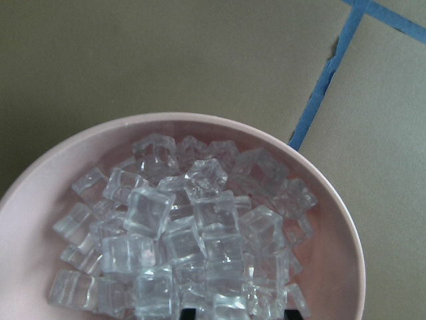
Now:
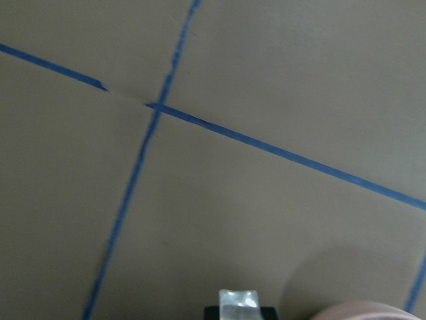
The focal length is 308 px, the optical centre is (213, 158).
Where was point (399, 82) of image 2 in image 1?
out of view
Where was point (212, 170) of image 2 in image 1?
out of view
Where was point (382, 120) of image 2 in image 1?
out of view
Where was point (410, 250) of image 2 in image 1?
[298, 67]
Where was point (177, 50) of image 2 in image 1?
out of view
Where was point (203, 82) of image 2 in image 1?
out of view
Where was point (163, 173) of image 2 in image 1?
out of view
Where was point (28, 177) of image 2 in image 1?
out of view
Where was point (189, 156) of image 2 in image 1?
out of view
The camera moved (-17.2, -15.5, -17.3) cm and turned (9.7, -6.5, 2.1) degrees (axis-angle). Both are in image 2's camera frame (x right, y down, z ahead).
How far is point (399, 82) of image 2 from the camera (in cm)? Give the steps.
Same point in image 1: out of view, so can't triangulate
Depth by eye: about 40.3 cm
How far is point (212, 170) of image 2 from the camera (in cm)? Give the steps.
Same point in image 1: out of view, so can't triangulate
Depth by eye: about 41.7 cm
